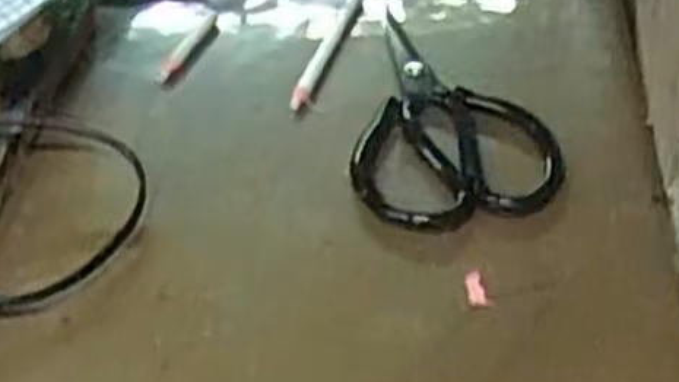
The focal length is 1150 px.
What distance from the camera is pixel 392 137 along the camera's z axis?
1.993ft

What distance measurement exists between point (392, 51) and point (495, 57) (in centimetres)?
6.0

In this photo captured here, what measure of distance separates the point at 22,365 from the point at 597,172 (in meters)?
0.28

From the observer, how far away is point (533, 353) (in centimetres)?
48.3

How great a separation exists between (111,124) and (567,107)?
0.25m

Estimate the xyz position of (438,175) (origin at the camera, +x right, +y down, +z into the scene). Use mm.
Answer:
(50, -8, 570)

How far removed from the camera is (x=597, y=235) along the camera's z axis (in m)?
0.54

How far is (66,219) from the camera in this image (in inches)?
23.35

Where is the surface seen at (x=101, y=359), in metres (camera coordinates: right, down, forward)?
(-0.101, 0.072, 0.512)

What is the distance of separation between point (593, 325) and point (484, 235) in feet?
0.23

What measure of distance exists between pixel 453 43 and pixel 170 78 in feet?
0.54

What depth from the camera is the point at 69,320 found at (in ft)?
1.73

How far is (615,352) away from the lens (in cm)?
48.3

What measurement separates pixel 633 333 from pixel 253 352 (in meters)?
0.16

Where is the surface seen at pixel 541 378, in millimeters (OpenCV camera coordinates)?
(83, 77, 473)

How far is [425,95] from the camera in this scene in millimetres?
618

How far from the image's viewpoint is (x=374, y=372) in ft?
1.59

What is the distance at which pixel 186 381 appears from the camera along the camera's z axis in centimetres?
49.5
